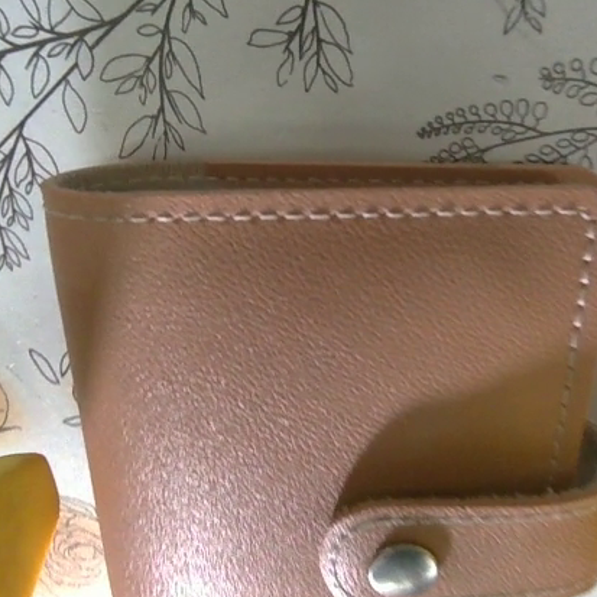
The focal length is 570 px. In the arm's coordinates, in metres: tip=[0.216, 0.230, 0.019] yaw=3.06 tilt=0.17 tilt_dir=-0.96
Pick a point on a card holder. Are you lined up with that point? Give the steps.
Card holder: pixel (323, 380)
Where the gripper would land: (333, 480)
Offset right in the picture: about 0.000 m
Offset up in the picture: about 0.026 m
Picture right, in the arm's axes = (cos(yaw), sin(yaw)) = (cos(3.06), sin(3.06)) = (-0.997, 0.082)
Picture up, in the arm's axes = (-sin(yaw), cos(yaw)) = (-0.082, -0.997)
Move = offset right * picture right + offset up * picture up = 0.000 * (-0.997, 0.082) + 0.026 * (-0.082, -0.997) = (-0.002, -0.026) m
New position = tip + move = (0.216, 0.230) + (-0.002, -0.026) = (0.214, 0.204) m
Length of the move = sqrt((-0.002)^2 + (-0.026)^2) = 0.026 m
Lined up (within 0.02 m)? 0.026 >= 0.02, so no
